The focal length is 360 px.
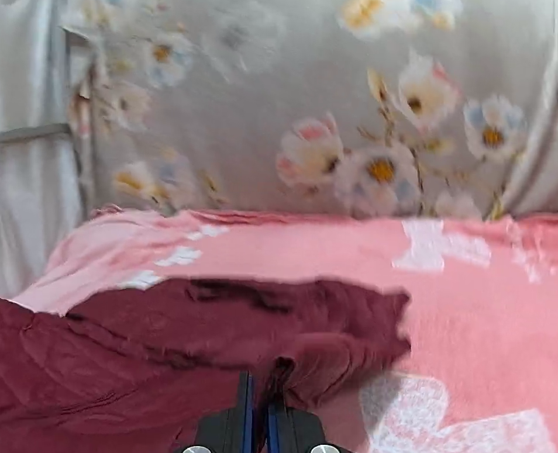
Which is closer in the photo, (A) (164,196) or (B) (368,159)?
(B) (368,159)

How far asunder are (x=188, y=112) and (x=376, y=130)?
1.628 feet

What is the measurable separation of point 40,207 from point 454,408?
1.088 m

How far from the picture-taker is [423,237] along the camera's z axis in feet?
2.625

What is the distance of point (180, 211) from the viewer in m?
1.111

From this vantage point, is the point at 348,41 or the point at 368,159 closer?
the point at 348,41

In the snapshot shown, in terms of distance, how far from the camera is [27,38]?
2.569 ft

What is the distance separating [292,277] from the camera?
27.21 inches

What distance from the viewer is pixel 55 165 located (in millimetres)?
951

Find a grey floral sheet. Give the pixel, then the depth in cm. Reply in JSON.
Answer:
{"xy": [345, 78], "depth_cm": 78.9}

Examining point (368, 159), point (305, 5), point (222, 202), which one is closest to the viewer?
point (305, 5)

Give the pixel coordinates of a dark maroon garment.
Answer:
(141, 358)

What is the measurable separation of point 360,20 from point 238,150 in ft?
1.527

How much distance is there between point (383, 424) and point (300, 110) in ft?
2.347

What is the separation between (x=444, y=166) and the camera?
829 mm

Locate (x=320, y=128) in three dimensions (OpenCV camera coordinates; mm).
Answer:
(100, -239, 852)

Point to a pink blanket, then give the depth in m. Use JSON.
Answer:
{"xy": [521, 323], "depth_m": 0.438}

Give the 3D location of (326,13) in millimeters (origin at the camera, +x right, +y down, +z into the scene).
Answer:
(112, -503, 734)

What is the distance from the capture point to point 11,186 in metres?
0.793

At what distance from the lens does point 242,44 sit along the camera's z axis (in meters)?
0.814
